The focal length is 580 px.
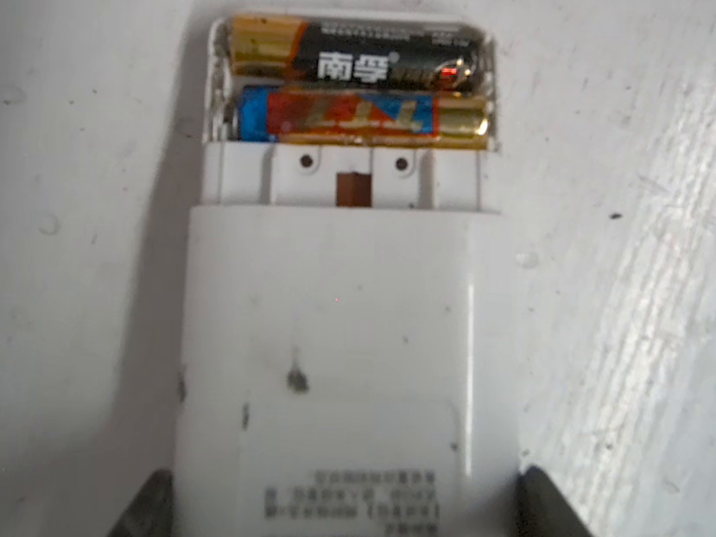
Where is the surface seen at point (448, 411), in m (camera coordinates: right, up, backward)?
(0.013, -0.019, -0.092)

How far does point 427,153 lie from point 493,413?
39 millimetres

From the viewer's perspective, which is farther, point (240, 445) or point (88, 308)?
point (88, 308)

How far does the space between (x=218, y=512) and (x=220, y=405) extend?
0.013m

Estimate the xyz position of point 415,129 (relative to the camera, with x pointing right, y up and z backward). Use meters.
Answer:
(0.010, 0.022, -0.095)

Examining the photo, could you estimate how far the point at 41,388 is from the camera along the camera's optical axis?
0.379ft

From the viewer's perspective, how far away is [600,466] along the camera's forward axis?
12.2 centimetres

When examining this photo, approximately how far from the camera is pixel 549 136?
0.111 m

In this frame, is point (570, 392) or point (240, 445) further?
point (570, 392)

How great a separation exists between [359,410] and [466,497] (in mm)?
19

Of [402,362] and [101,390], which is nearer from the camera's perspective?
[402,362]

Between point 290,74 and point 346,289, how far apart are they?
3.5cm

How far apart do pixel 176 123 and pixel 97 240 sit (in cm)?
2.6

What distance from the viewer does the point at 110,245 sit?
0.111 m

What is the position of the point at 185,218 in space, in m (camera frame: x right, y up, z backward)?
(-0.033, 0.010, -0.111)

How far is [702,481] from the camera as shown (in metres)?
0.123

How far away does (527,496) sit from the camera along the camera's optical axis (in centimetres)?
9.4

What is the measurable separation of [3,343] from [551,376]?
106mm

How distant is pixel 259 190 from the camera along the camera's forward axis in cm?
9.5

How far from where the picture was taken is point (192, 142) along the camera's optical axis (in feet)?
0.358

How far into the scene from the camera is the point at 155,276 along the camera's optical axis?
0.370 feet
